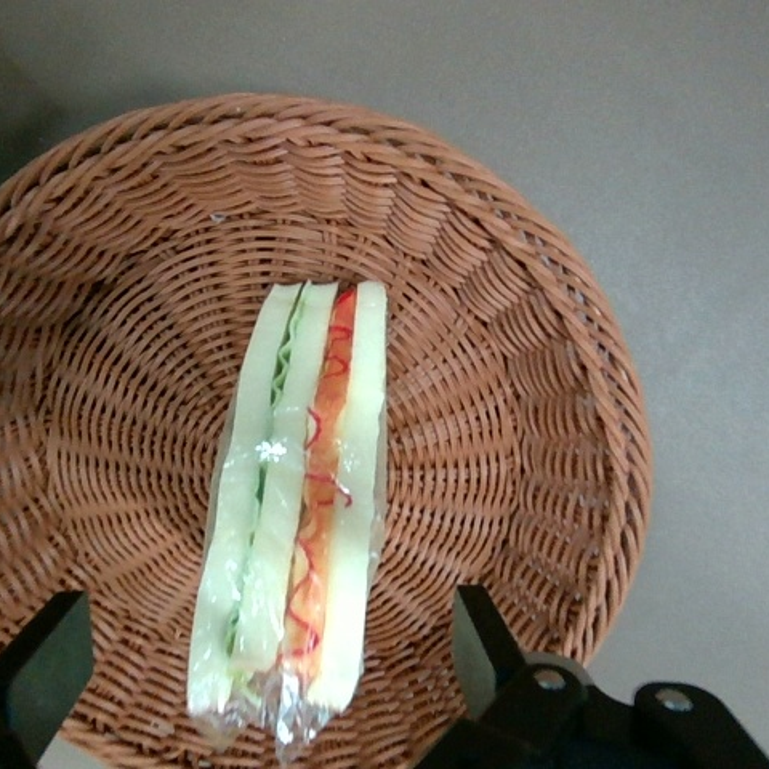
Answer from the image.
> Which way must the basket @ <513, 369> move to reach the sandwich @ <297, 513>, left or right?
Left.
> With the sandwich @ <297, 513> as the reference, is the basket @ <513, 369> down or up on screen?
Up.
